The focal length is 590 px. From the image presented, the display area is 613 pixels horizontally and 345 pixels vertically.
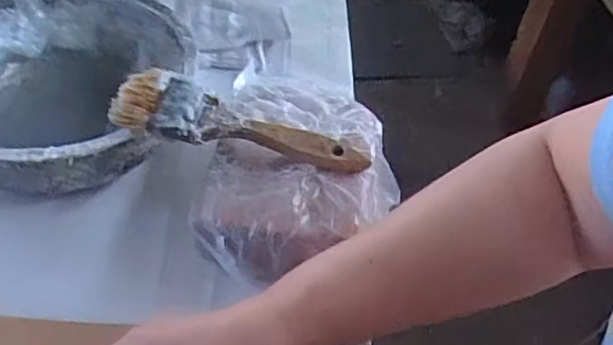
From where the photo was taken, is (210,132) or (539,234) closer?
(539,234)

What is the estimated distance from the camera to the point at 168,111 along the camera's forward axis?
1.299 feet

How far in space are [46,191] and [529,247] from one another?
0.329 metres

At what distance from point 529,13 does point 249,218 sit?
3.555 ft

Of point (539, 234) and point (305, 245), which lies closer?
point (539, 234)

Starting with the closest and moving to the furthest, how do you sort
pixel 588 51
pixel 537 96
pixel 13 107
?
pixel 13 107 → pixel 588 51 → pixel 537 96

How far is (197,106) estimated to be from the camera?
405 millimetres

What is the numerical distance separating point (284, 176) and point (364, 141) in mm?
70

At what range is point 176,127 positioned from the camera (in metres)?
0.392

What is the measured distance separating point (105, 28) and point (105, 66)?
34 millimetres

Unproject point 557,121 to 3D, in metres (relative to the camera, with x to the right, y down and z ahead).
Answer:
(0.151, -0.030, 0.358)

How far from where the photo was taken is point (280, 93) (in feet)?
1.576

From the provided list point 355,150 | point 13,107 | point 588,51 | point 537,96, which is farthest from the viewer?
point 537,96

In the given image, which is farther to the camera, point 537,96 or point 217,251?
point 537,96

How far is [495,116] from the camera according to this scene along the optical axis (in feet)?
4.988

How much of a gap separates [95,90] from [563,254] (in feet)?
1.381

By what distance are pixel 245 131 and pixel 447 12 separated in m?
1.725

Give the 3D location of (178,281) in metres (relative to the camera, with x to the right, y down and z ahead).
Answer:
(-0.087, 0.074, 0.403)

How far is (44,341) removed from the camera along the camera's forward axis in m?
0.359

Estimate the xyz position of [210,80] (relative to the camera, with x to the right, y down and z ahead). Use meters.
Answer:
(-0.095, -0.091, 0.587)

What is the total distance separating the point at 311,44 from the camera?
635 mm

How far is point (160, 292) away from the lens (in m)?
0.403

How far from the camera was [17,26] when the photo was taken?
0.524 m
